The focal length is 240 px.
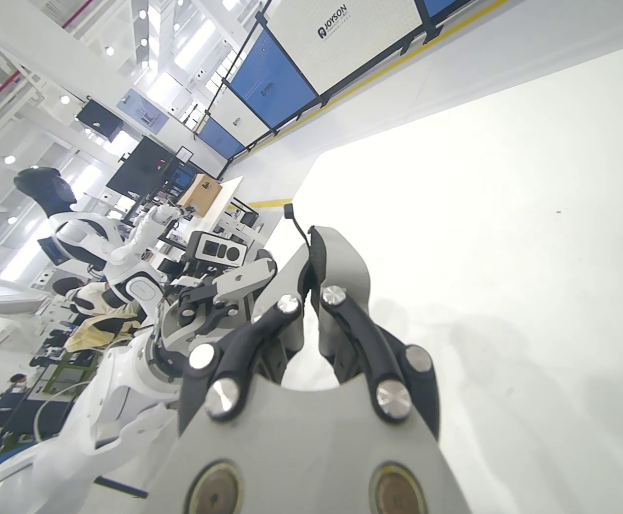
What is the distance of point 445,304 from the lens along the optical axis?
0.256m

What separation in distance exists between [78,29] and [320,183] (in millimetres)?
5478

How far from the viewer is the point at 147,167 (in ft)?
12.940

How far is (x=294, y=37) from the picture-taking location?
2.230 m

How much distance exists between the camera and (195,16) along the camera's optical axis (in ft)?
12.073

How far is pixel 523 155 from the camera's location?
263 millimetres

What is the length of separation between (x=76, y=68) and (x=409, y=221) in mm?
5681

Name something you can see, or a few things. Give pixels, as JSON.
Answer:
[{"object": "black zip tie", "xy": [291, 216]}]

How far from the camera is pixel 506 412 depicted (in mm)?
189

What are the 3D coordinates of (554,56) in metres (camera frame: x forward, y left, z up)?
(0.935, -1.113, 0.917)

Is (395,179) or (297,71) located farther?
(297,71)

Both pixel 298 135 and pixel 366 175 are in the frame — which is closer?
pixel 366 175

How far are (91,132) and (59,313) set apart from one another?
318.9cm

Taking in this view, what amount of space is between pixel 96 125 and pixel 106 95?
0.558 m

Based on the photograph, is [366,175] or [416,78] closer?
[366,175]

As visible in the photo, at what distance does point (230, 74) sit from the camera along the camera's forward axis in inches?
123.95

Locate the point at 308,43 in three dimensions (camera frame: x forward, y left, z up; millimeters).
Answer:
(2223, 25, 2250)

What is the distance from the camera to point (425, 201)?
33.4 centimetres
